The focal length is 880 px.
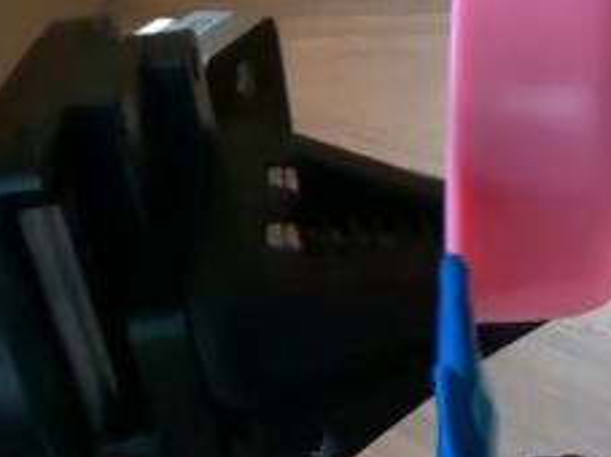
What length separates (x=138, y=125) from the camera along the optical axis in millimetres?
153

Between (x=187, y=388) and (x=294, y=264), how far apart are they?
0.03 meters

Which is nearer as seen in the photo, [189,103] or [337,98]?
[189,103]

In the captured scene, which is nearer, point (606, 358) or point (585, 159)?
point (585, 159)

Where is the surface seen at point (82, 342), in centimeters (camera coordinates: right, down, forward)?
(-3.3, 1.7, 14.0)

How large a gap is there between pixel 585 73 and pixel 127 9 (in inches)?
28.90

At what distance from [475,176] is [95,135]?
2.42 inches

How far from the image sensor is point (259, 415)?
0.488 feet

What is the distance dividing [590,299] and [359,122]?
0.40m

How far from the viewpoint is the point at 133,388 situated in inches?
5.80

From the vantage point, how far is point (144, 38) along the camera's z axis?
16.7cm

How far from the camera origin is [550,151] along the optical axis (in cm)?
11.5

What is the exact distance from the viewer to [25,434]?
152mm

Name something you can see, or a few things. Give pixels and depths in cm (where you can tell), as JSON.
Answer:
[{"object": "blue handle", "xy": [453, 420]}, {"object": "empty scoop", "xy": [563, 98], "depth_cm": 11.4}]

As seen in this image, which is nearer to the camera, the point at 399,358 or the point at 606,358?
the point at 399,358

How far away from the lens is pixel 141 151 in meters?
0.15

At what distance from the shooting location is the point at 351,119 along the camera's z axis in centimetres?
52.8

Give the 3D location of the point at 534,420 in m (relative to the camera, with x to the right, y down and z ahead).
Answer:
(0.102, 0.085, 0.382)
